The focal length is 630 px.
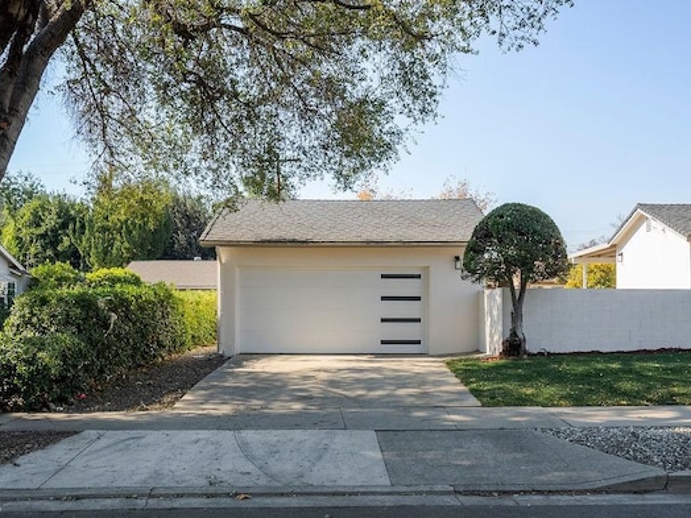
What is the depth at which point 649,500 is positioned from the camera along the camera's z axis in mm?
5838

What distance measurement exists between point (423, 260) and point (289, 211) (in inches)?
180

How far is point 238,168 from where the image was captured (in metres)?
13.3

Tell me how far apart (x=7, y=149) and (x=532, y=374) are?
359 inches

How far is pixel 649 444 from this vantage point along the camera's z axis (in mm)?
7244

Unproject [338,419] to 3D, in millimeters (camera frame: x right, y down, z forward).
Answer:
(-100, 2229, 8790)

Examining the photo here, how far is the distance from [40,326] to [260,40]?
6339 millimetres

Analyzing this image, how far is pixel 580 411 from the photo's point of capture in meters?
9.20

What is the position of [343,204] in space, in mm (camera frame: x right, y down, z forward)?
(-59, -1638, 19219)

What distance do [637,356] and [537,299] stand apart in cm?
236

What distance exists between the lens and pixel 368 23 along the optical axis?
1017cm

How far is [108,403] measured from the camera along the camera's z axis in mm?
10204

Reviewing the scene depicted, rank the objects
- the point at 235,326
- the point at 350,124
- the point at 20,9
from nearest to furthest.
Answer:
the point at 20,9
the point at 350,124
the point at 235,326

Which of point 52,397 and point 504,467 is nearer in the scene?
point 504,467

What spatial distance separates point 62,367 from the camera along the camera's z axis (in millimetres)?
9895

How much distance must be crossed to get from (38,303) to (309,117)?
19.7 ft

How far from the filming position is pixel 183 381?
12.5m

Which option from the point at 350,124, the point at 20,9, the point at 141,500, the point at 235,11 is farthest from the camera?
the point at 350,124

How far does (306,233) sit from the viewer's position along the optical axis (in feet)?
54.1

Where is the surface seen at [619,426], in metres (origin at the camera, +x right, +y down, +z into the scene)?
(3.56, 2.18, 8.22)

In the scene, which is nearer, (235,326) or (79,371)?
(79,371)

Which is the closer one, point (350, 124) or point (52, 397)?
point (52, 397)

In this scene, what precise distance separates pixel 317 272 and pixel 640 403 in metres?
8.65
